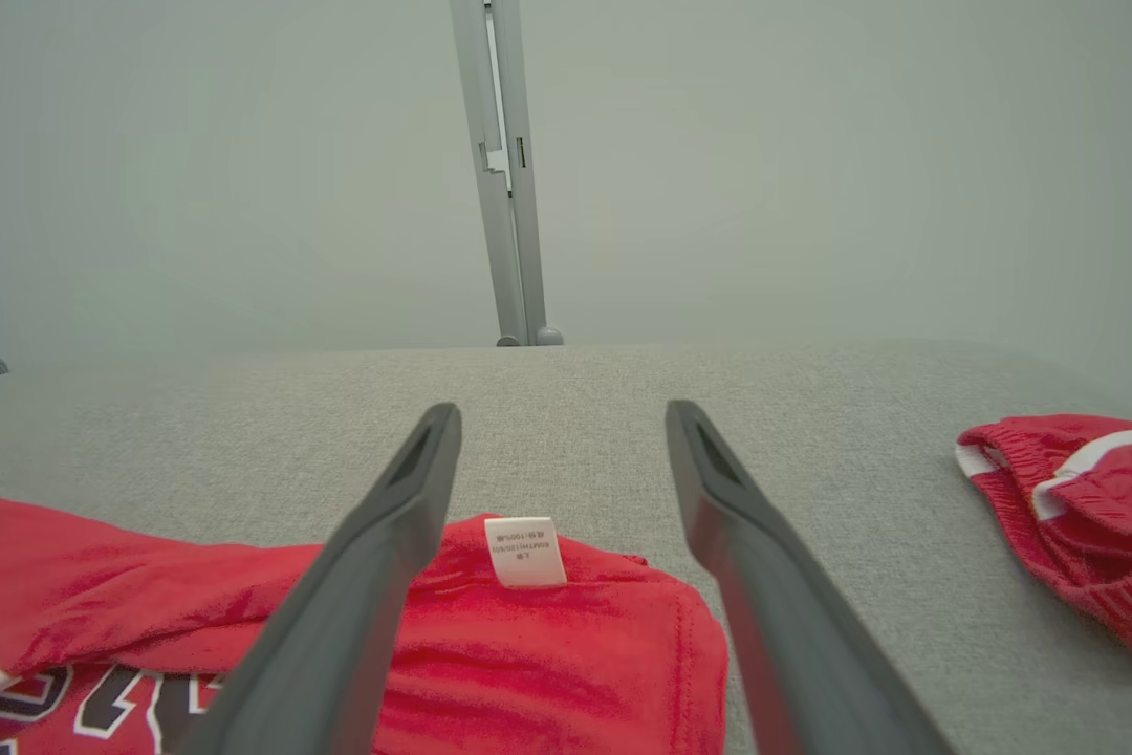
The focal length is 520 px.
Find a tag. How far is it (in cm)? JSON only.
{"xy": [524, 552], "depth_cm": 19.5}
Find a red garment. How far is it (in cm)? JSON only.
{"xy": [1098, 513], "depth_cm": 19.4}
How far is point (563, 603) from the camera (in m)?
0.199
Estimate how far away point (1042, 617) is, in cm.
19.9
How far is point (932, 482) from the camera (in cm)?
26.8
